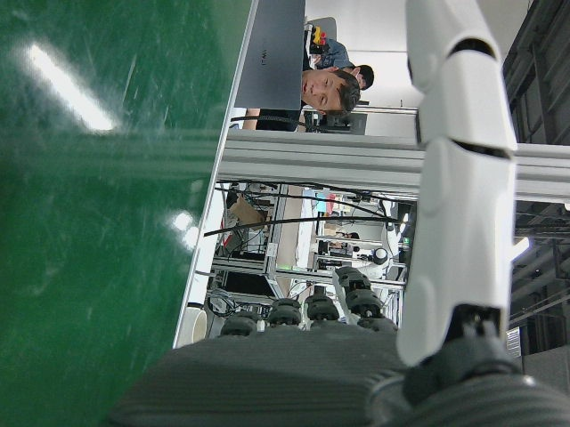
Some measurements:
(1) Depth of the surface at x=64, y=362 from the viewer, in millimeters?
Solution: ~175mm
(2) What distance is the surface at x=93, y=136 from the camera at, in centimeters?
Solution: ~18.3cm
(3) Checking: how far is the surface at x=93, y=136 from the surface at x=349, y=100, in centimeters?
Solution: ~158.2cm
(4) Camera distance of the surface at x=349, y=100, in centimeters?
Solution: ~166.7cm
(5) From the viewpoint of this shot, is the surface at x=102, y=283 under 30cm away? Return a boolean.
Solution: True
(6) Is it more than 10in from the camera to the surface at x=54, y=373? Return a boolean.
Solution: False
